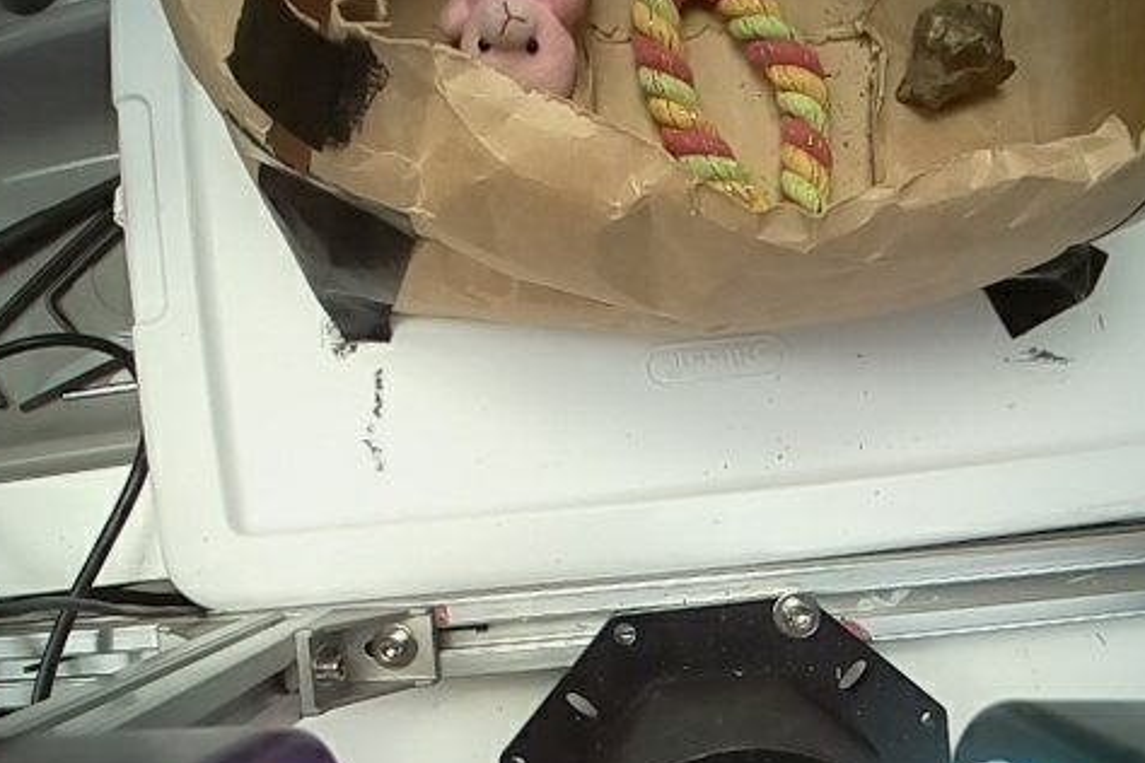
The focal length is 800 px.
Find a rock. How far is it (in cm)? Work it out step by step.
Pixel: (955, 49)
Opposite edges: (912, 45), (1010, 69)
Size in the image = sqrt((1010 - 912)^2 + (69 - 45)^2) = 101 px
Actual size ≈ 3.4 cm
Depth = focal length * actual size / size in the image = 800 * 3.4 / 101 = 26.9 cm
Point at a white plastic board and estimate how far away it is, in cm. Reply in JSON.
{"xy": [735, 440], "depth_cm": 28.5}
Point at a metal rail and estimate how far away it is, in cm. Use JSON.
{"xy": [1100, 571], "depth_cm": 28.8}
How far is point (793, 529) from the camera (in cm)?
28.4
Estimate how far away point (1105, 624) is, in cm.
29.0
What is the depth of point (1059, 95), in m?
0.27
